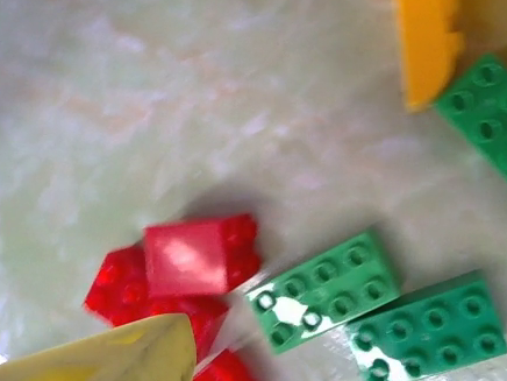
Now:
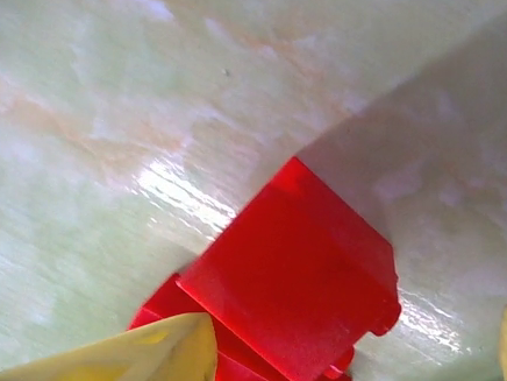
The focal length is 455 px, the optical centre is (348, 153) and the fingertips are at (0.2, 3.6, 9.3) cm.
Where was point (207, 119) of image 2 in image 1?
[159, 99]
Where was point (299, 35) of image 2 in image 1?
[201, 52]
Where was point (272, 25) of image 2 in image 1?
[189, 49]
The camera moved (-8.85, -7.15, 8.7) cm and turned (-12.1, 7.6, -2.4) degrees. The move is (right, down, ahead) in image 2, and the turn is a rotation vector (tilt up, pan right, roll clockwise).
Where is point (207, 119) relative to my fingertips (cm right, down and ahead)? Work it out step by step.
Same point in image 1: (159, 99)
Lens distortion: small
Without the rotation = (159, 99) rotated by (12.1, -7.6, 2.4) degrees = (76, -21)
Parallax in y = -21 − 119 = -140 px
Pixels from centre = -21 − 153 = -174 px
Depth = (focal length × move down − pixels from centre × move ahead) / parallax = (455 × (-7.15) − (-174) × 8.7) / (-140) = (-3253.25 − (-1513.8)) / (-140) = -1739.45 / (-140) = 12.4 cm
Right of the camera = (x − centre x) × depth / focal length = (207 − 348) × 12.4 / 455 = -3.8 cm
Down from the camera = (y − centre y) × depth / focal length = (119 − 153) × 12.4 / 455 = -0.9 cm
Offset = (right, down, depth) − fingertips = (-3.8, -0.9, 12.4) − (0.2, 3.6, 9.3) = (-4.0, -4.5, 3.1) cm
Between the fingers? no
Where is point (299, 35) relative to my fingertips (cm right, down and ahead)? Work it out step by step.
Same point in image 1: (201, 52)
Lens distortion: small
Without the rotation = (201, 52) rotated by (12.1, -7.6, 2.4) degrees = (123, -73)
Parallax in x = 123 − 299 = -176 px
Pixels from centre = 123 − 348 = -225 px
Depth = (focal length × move right − pixels from centre × move ahead) / parallax = (455 × (-8.85) − (-225) × 8.7) / (-176) = (-4026.75 − (-1957.5)) / (-176) = -2069.25 / (-176) = 11.8 cm
Right of the camera = (x − centre x) × depth / focal length = (299 − 348) × 11.8 / 455 = -1.3 cm
Down from the camera = (y − centre y) × depth / focal length = (35 − 153) × 11.8 / 455 = -3.1 cm
Offset = (right, down, depth) − fingertips = (-1.3, -3.1, 11.8) − (0.2, 3.6, 9.3) = (-1.5, -6.7, 2.5) cm
Between the fingers? no
